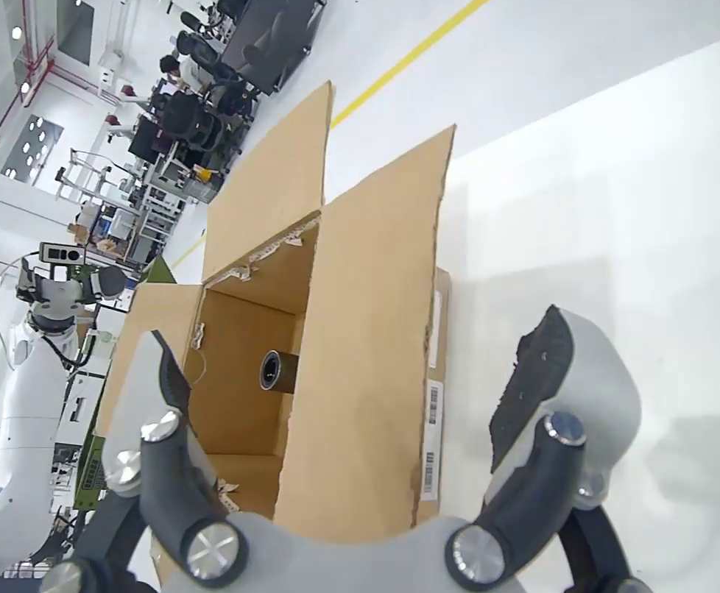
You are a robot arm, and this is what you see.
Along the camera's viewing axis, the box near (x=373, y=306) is 0.175 m out.
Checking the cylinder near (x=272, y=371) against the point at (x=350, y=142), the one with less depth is the cylinder near (x=272, y=371).
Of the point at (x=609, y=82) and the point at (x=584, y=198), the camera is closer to the point at (x=584, y=198).
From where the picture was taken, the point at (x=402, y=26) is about 2.089 m away.
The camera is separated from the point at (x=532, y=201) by 0.314 m.
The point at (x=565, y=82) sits 1.063 m from the camera.
